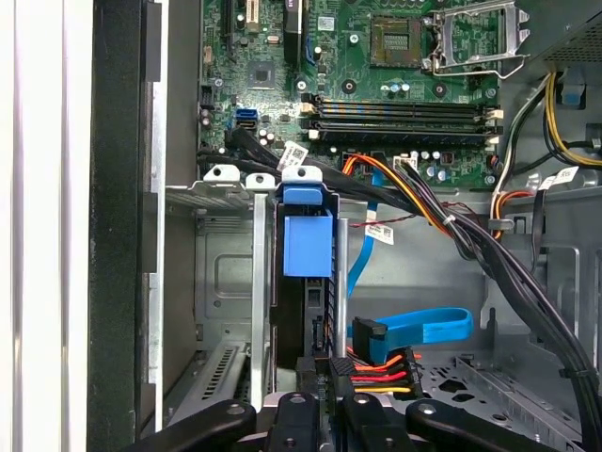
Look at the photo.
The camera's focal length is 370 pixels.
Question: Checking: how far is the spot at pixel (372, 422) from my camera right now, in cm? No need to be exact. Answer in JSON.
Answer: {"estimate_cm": 10}

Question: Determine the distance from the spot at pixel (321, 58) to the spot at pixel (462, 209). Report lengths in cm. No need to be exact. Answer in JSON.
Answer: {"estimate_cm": 17}

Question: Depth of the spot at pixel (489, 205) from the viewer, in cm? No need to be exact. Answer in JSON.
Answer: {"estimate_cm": 31}

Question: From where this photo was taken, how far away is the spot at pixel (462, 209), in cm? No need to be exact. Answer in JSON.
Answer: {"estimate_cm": 32}

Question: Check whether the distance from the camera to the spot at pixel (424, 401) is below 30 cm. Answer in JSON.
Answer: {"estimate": true}

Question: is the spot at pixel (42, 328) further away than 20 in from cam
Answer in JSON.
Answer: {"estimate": false}

